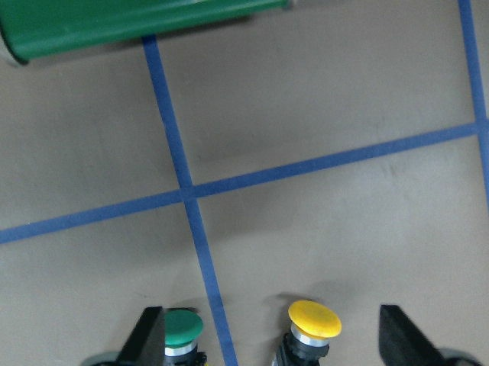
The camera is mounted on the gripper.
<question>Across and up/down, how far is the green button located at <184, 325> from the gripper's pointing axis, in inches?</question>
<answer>left by 2.2 in, then down by 2.1 in</answer>
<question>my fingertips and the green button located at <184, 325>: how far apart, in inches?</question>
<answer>4.6 in</answer>
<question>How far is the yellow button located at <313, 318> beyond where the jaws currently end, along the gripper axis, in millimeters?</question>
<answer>94 mm</answer>
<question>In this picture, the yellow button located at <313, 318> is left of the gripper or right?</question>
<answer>right</answer>
